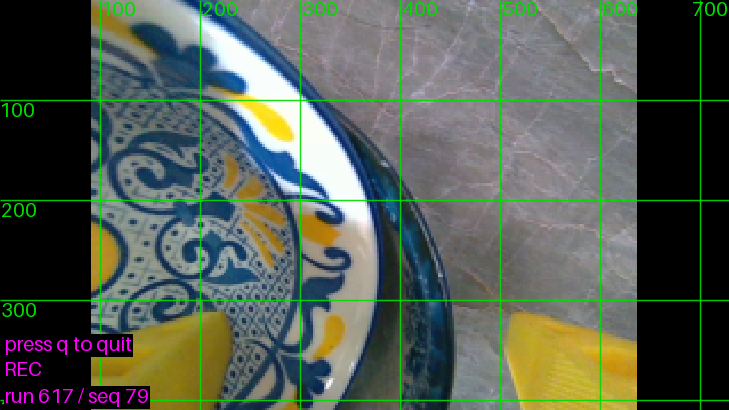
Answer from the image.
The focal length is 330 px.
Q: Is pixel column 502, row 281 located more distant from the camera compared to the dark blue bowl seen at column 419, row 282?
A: Yes.
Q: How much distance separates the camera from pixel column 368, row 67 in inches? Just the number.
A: 4.4
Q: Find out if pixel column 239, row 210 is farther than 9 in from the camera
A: No.
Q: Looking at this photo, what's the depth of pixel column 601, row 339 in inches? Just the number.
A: 2.9
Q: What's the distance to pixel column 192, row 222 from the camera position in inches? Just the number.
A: 3.6
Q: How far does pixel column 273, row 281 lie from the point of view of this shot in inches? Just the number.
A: 3.6
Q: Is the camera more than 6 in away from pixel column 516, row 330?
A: No.
